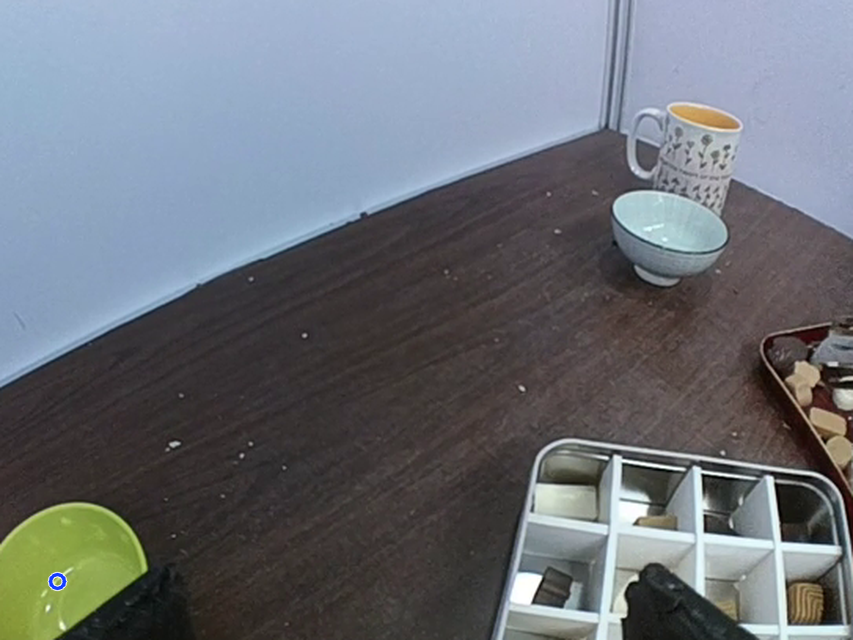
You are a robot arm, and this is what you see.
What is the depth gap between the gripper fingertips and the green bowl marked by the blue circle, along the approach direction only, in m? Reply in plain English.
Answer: Roughly 0.096 meters ahead of the tips.
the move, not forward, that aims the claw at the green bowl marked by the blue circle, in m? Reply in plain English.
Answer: That's 0.210 meters to the left and 0.154 meters down.
